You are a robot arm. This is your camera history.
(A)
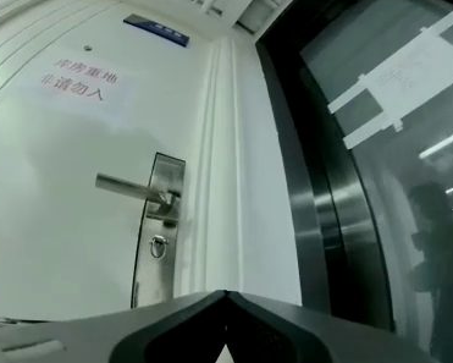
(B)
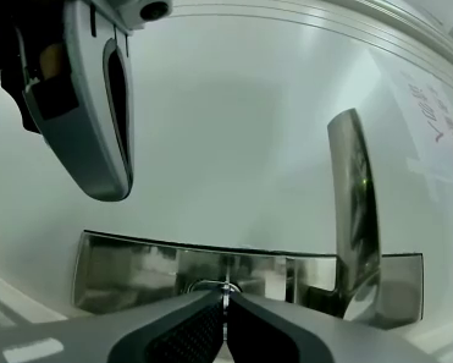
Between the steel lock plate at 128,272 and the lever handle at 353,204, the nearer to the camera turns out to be the lever handle.
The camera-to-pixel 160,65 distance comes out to 9.2 in.
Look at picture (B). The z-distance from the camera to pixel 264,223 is 5.7 in.
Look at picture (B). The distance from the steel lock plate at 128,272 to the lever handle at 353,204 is 6.4 in.
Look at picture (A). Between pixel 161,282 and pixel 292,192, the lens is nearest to pixel 161,282.
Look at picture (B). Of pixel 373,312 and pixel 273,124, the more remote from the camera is pixel 273,124.
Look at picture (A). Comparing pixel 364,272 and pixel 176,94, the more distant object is pixel 176,94.
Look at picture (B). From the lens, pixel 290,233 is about 5.6 in away.
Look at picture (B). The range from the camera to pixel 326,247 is 5.3 in.
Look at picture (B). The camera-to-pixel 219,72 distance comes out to 8.7 in.
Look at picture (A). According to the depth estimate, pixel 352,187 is 18.5 in from the camera.
